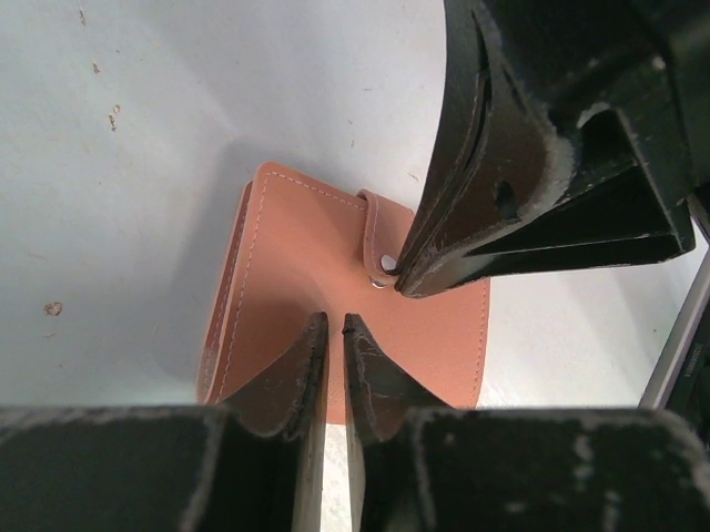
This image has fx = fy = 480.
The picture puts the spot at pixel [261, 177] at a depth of 146mm.
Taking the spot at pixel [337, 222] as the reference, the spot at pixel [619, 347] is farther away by 138mm.
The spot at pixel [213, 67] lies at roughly 160mm from the camera.
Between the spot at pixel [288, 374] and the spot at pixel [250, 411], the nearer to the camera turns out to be the spot at pixel [250, 411].
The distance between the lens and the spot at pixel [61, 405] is 125mm.
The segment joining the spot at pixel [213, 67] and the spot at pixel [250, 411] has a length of 128mm.
